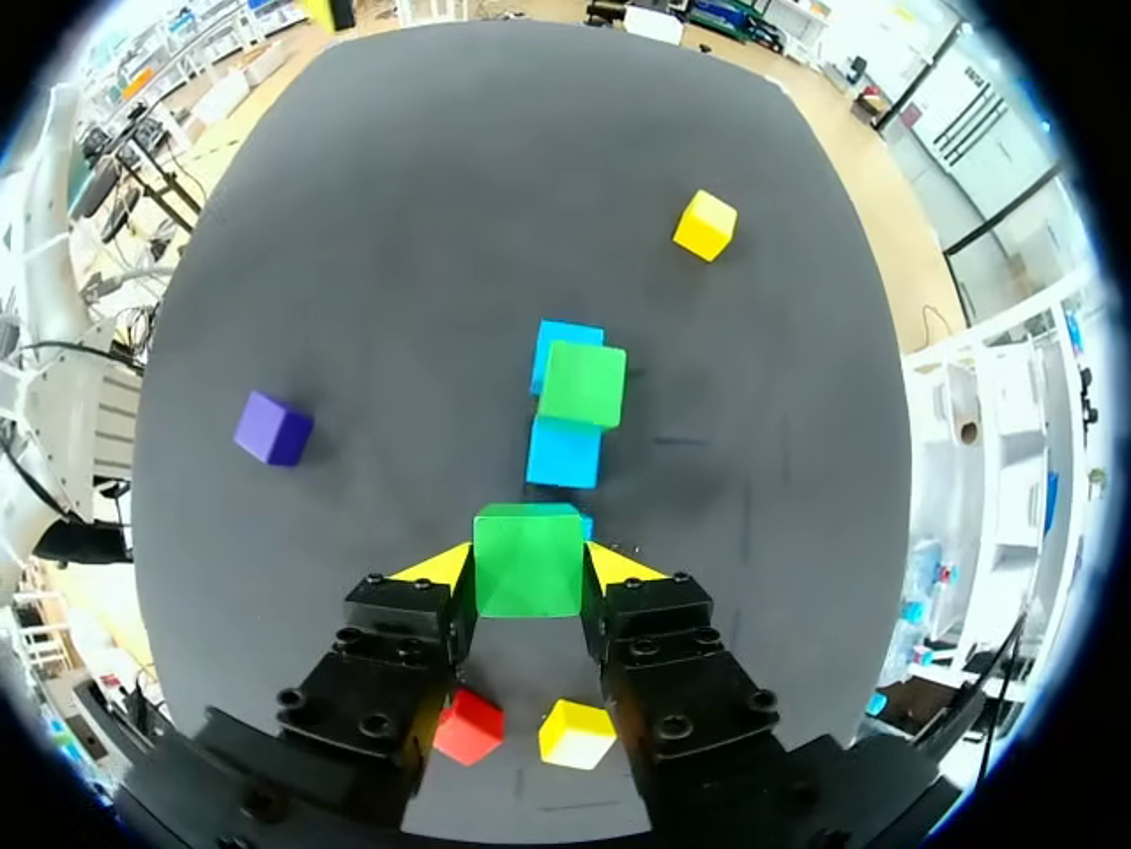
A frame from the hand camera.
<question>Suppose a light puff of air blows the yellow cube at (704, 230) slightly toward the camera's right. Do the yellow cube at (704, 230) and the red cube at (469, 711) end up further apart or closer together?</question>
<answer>further apart</answer>
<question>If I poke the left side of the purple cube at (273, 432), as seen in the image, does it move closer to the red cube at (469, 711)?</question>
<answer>yes</answer>
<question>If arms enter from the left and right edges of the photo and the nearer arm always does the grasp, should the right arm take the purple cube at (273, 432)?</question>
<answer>no</answer>
